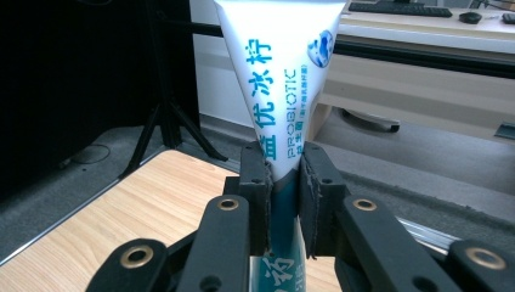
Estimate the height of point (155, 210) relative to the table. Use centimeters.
0.0 cm.
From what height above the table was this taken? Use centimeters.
33.3 cm.
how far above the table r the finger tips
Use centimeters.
26.5 cm.
